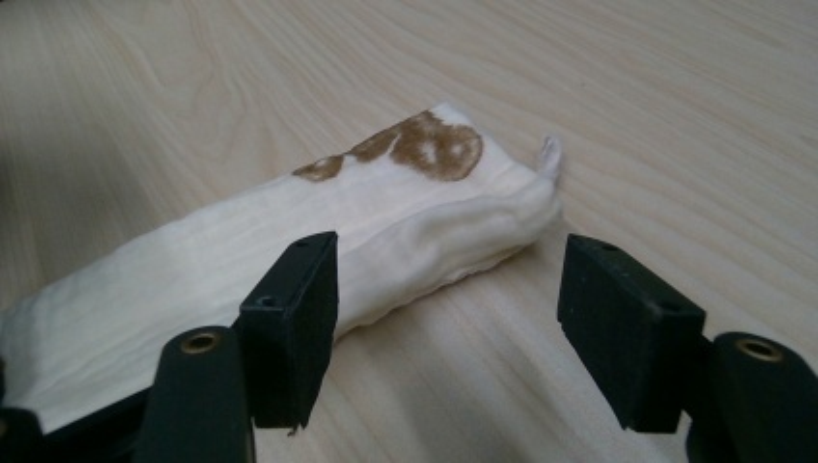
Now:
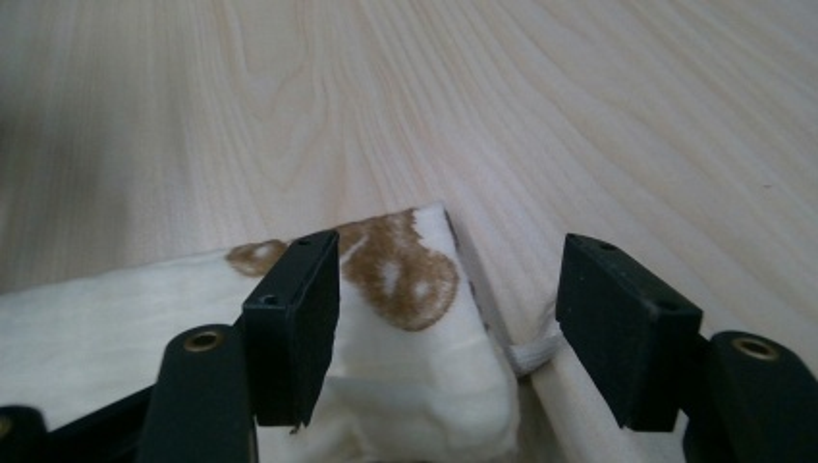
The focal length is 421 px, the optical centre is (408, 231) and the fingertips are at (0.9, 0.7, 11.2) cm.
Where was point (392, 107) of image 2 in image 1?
[299, 87]
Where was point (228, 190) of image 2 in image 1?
[171, 173]
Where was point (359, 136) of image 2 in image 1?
[277, 112]
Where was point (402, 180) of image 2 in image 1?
[321, 134]
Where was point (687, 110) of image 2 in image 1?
[521, 49]
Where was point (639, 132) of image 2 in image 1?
[492, 68]
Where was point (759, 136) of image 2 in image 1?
[572, 56]
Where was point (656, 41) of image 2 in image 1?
[489, 11]
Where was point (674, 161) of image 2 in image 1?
[520, 81]
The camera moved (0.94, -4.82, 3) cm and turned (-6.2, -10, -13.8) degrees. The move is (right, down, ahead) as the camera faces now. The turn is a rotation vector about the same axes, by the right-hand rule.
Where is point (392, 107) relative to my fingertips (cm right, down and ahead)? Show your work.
Match in image 1: (299, 87)
Lens distortion: small
Without the rotation = (299, 87) rotated by (6.2, 10, 13.8) degrees = (414, 24)
Disparity in y = 24 - 107 = -83 px
Pixels from centre = 24 - 231 = -207 px
Depth = (focal length · move down - pixels from centre · move ahead) / disparity = (421 · (-4.82) - (-207) · 3) / (-83) = (-2029.22 - (-621)) / (-83) = -1408.22 / (-83) = 17.0 cm
Right of the camera = (x - centre x) · depth / focal length = (392 - 408) · 17.0 / 421 = -0.6 cm
Down from the camera = (y - centre y) · depth / focal length = (107 - 231) · 17.0 / 421 = -5.0 cm
From the fingertips = (right, down, depth) - fingertips = (-0.6, -5.0, 17.0) - (0.9, 0.7, 11.2) = (-1.5, -5.7, 5.8) cm
If I closed now, would that point be between the fingertips? no
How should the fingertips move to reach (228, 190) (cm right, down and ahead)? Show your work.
Match in image 1: (171, 173)
Lens distortion: small
Without the rotation = (171, 173) rotated by (6.2, 10, 13.8) degrees = (279, 88)
Disparity in y = 88 - 190 = -102 px
Pixels from centre = 88 - 231 = -143 px
Depth = (focal length · move down - pixels from centre · move ahead) / disparity = (421 · (-4.82) - (-143) · 3) / (-102) = (-2029.22 - (-429)) / (-102) = -1600.22 / (-102) = 15.7 cm
Right of the camera = (x - centre x) · depth / focal length = (228 - 408) · 15.7 / 421 = -6.7 cm
Down from the camera = (y - centre y) · depth / focal length = (190 - 231) · 15.7 / 421 = -1.5 cm
From the fingertips = (right, down, depth) - fingertips = (-6.7, -1.5, 15.7) - (0.9, 0.7, 11.2) = (-7.6, -2.2, 4.5) cm
If I closed now, would that point be between the fingertips? no
